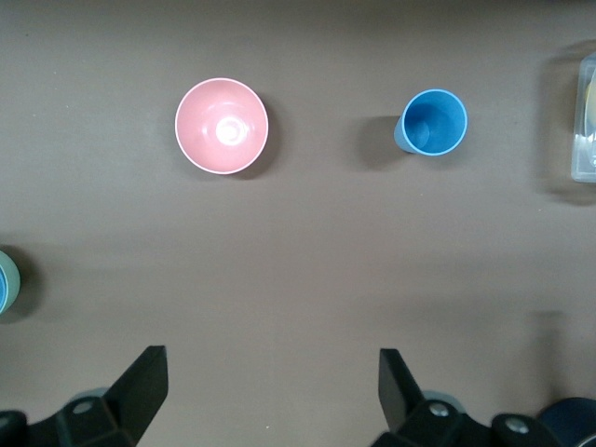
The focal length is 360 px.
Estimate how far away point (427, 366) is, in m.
0.599
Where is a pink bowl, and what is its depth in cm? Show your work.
Position in the image: (222, 123)
Endpoints: (221, 78), (221, 173)
Apparent size = 173 - 78 = 95 px
Real size ≈ 13.6 cm
Distance = focal length * real size / apparent size = 360 * 13.6 / 95 = 51.5 cm
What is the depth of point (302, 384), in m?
0.610
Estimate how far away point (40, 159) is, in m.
0.587
